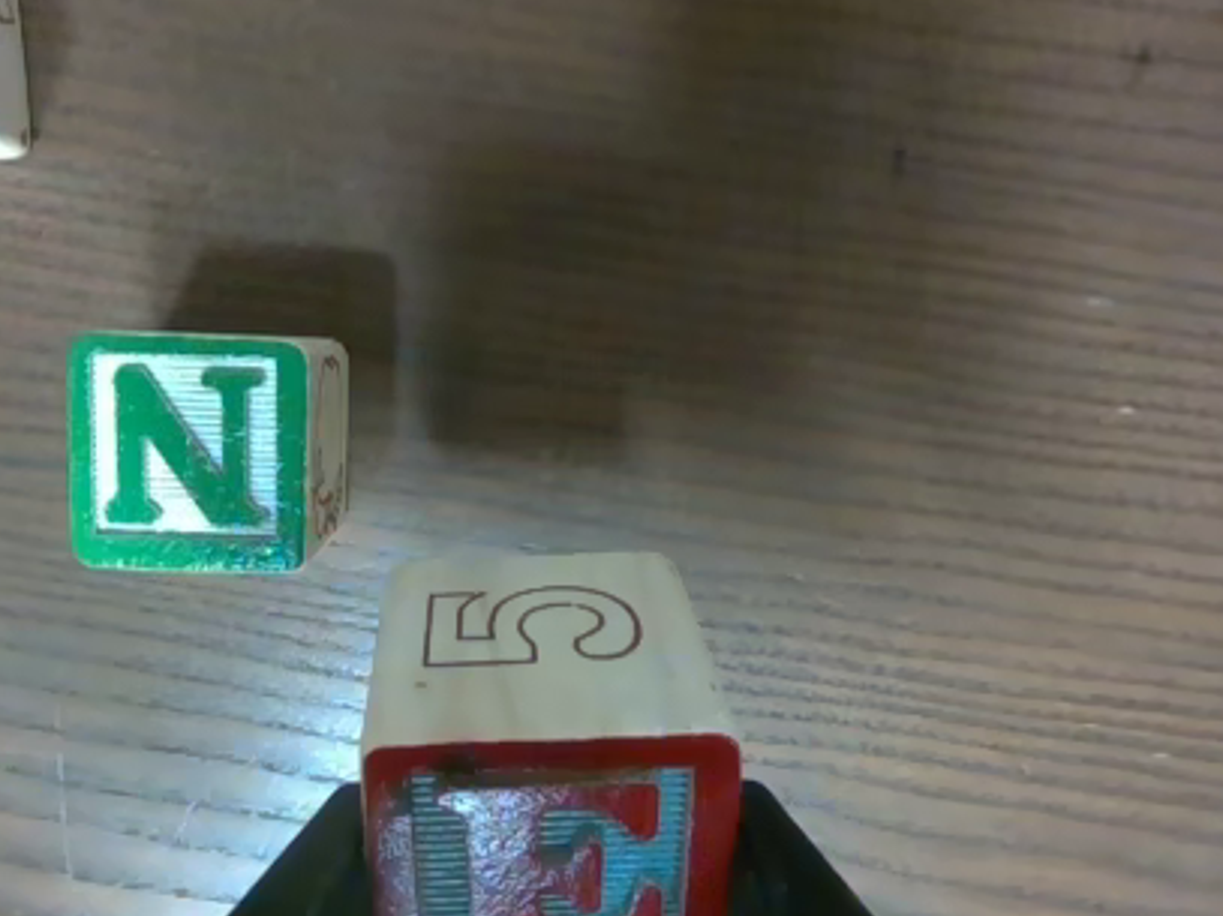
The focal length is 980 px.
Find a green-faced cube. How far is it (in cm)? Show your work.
Location: (205, 412)
Edge pixels: (208, 337), (208, 572)
Apparent size = 572 - 337 = 235 px
Actual size ≈ 2.9 cm
Depth = focal length * actual size / apparent size = 980 * 2.9 / 235 = 12.1 cm
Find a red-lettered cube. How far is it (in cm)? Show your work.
Location: (554, 770)
Edge pixels: (364, 787), (736, 769)
Apparent size = sqrt((736 - 364)^2 + (787 - 769)^2) = 372 px
Actual size ≈ 2.9 cm
Depth = focal length * actual size / apparent size = 980 * 2.9 / 372 = 7.6 cm
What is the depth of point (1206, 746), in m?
0.162
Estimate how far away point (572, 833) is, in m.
0.079
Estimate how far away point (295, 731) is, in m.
0.158
